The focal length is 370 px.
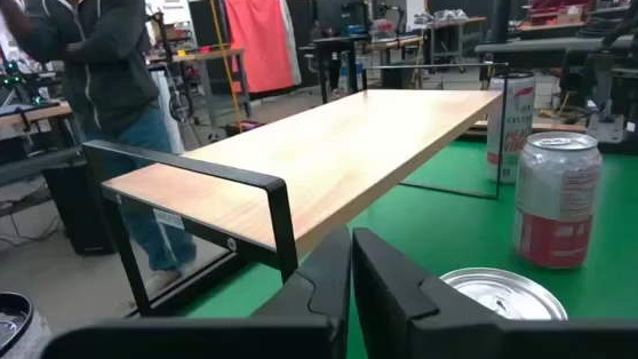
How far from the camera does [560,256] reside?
34.7 cm

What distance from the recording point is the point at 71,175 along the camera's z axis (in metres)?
1.929

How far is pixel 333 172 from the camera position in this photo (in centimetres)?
25.7

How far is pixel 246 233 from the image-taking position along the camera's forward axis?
19.2 centimetres

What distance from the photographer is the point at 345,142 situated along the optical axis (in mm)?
323

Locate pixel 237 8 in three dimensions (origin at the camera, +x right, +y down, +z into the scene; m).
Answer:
(-1.071, -2.238, 4.805)

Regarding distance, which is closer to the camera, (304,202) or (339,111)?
(304,202)

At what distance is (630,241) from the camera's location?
0.376m

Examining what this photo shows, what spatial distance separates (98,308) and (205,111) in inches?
124.78

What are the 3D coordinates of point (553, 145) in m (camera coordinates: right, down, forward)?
(0.207, -0.030, 0.324)

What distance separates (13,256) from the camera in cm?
223.1

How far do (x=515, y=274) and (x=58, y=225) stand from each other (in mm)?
2978

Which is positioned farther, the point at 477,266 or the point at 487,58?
the point at 487,58

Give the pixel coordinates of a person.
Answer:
(109,60)

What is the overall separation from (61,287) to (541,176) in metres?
2.234

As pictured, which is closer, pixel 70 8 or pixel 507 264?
pixel 507 264

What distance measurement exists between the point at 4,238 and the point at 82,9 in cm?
222.4

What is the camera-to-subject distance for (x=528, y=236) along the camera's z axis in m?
0.358
